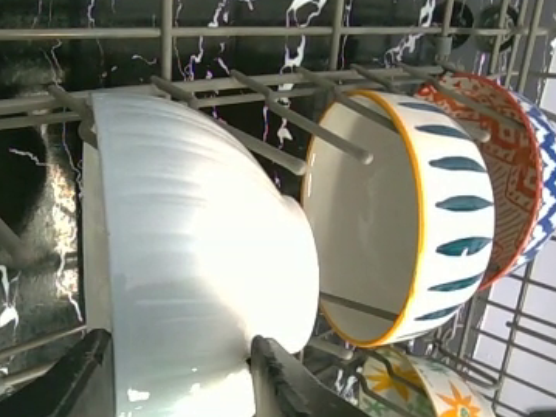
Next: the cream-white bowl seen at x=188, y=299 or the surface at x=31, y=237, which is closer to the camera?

the cream-white bowl seen at x=188, y=299

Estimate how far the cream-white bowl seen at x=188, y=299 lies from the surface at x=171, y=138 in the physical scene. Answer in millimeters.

approximately 42 mm

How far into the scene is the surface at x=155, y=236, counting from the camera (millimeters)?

approximately 137 mm

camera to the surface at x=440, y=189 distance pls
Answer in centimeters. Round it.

approximately 23 cm

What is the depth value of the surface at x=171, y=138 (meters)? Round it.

approximately 0.15 m

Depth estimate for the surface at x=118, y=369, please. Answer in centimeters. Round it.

approximately 13 cm

